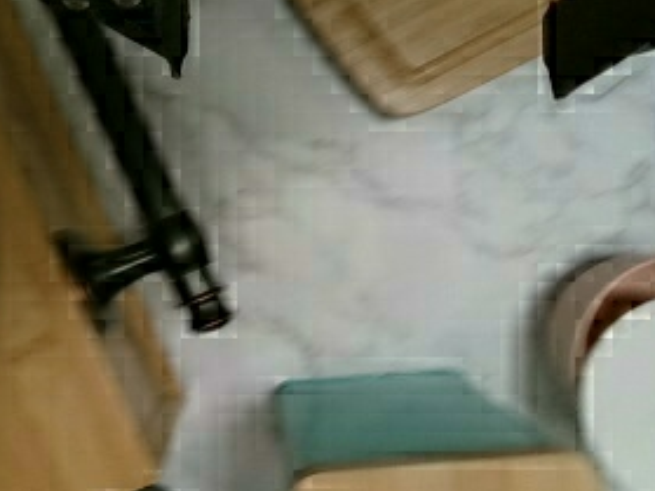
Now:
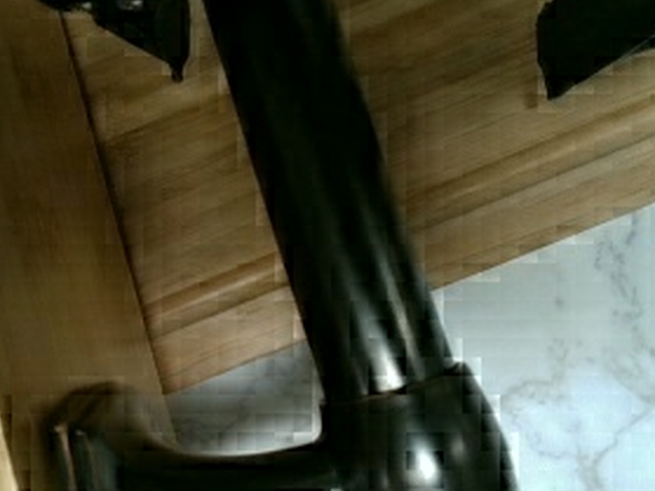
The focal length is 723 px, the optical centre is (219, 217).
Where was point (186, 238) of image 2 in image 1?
[473, 10]
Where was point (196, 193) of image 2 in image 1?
out of view
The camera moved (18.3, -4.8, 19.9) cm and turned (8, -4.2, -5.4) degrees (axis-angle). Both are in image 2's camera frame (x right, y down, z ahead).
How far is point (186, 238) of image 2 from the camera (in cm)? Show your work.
Match in image 1: (473, 10)
Lens distortion: small
Without the rotation = (473, 10) rotated by (-8, 4.2, 5.4) degrees = (540, 138)
Disparity in x = 540 - 186 = 354 px
Pixels from centre = 540 - 219 = 321 px
Depth = (focal length * move right - pixels from centre * move ahead) / disparity = (723 * 18.3 - 321 * 19.9) / 354 = (13230.9 - 6387.9) / 354 = 6843 / 354 = 19.3 cm
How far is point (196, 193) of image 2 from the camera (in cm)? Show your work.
Match in image 1: out of view, so can't triangulate
Estimated depth ≈ 19.4 cm
